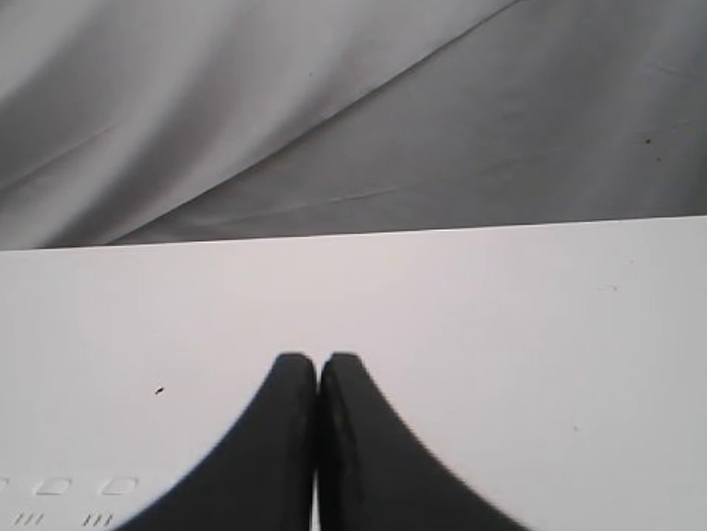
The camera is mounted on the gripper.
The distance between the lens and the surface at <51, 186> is 1.36 metres.
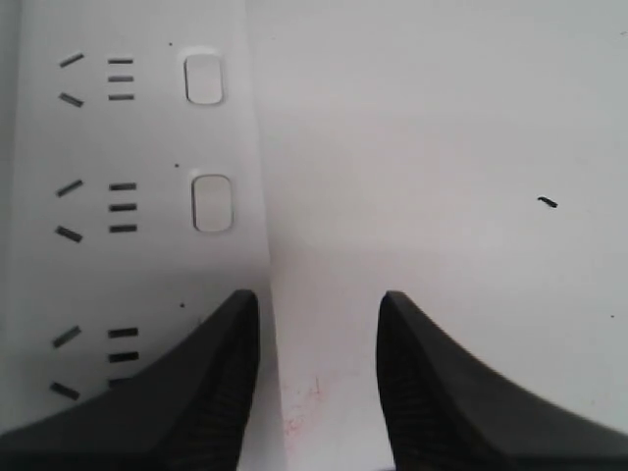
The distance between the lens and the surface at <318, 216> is 0.19 metres.
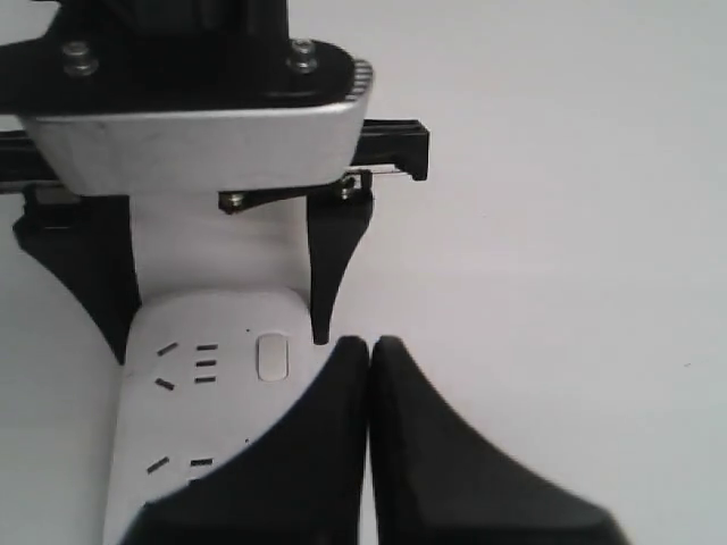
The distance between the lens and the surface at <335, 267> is 0.22 metres.
